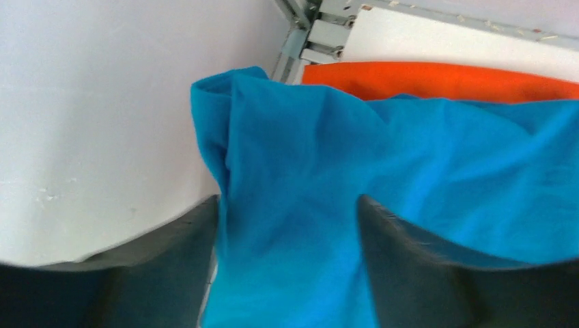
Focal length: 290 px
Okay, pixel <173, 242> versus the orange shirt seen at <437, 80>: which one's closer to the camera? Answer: pixel <173, 242>
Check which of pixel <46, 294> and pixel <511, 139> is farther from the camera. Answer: pixel <511, 139>
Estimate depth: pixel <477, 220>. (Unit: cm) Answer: 20 centimetres
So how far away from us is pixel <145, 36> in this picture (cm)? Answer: 18 centimetres
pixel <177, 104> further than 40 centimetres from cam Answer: no
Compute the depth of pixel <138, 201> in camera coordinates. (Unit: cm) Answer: 23 centimetres
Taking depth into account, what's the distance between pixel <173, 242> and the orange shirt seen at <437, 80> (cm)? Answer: 21 centimetres
